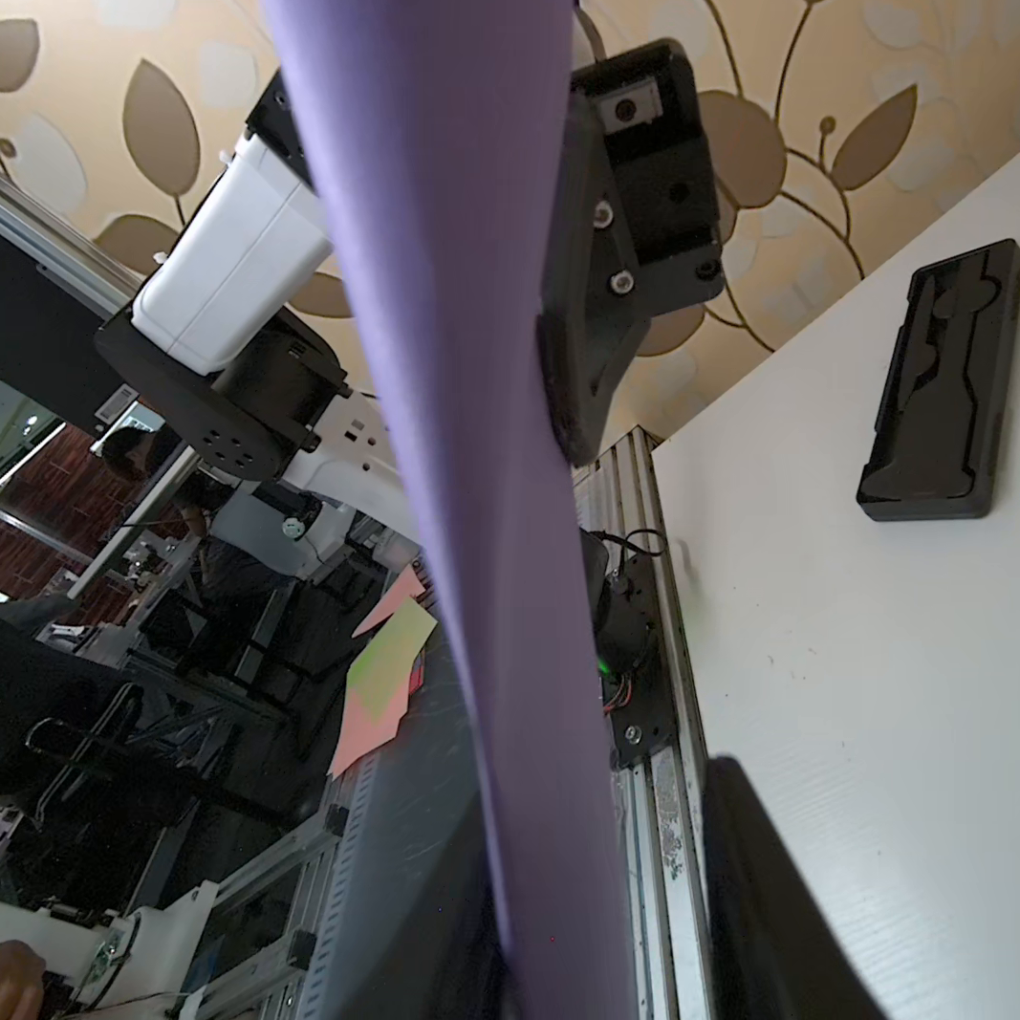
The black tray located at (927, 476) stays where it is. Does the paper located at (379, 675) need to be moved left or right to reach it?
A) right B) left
A
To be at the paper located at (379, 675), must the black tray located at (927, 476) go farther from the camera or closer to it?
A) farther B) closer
A
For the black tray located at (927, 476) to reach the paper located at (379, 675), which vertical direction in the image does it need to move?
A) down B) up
A
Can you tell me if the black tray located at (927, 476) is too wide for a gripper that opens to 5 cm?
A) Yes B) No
A
